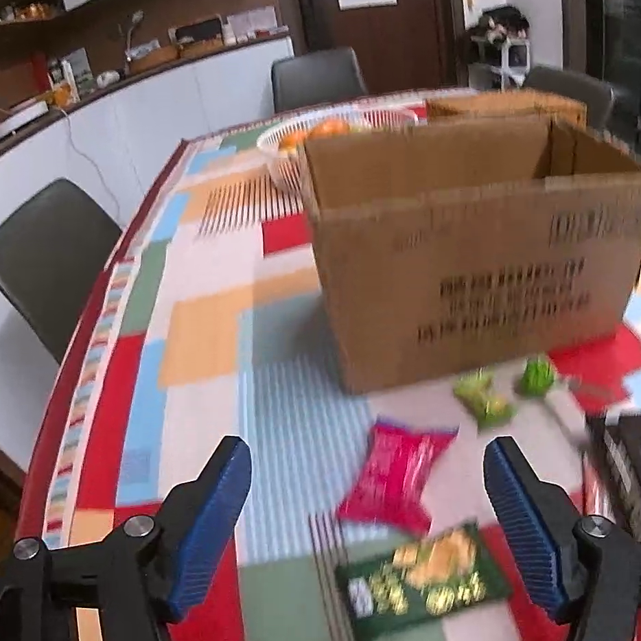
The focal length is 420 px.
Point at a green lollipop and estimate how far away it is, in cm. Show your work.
Pixel: (537, 378)
Edges: (527, 398), (548, 358)
Size in the image = sqrt((548 - 527)^2 + (398 - 358)^2) = 45 px
Actual size ≈ 3.2 cm
Distance from the camera = focal length * actual size / size in the image = 420 * 3.2 / 45 = 29.9 cm
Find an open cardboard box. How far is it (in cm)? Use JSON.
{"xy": [475, 253], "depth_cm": 23.5}
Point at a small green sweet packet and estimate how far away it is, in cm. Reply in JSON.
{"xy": [483, 401], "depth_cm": 27.8}
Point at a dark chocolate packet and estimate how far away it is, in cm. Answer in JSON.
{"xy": [639, 486], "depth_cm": 20.1}
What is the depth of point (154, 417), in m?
0.319
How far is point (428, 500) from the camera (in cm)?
24.5
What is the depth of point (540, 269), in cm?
25.0
